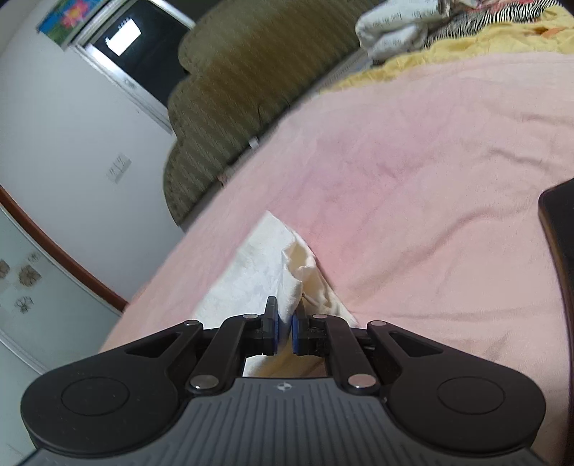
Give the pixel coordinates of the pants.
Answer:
(266, 265)

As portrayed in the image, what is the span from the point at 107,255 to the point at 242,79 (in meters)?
1.290

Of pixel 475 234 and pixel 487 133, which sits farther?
pixel 487 133

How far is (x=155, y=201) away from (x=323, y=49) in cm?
125.5

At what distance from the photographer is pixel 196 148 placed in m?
1.277

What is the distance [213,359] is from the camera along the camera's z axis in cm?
6.6

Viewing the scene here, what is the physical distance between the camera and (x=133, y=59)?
1073 millimetres

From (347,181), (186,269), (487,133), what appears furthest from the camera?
(186,269)

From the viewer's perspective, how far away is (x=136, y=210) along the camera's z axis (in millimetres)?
1355

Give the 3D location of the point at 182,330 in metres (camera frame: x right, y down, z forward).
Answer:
(-0.035, 0.029, 0.082)

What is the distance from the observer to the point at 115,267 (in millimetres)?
1437

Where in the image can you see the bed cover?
[413, 179]

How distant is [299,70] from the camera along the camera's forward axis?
120.1 cm

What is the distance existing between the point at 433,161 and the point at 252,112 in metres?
1.286

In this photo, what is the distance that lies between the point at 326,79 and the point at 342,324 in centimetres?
142.4

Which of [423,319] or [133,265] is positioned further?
[133,265]

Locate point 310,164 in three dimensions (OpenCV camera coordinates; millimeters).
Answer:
(31, -100, 330)

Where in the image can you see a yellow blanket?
(484,47)

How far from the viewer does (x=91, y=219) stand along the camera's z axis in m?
1.304

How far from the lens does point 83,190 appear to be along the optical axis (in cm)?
123.3
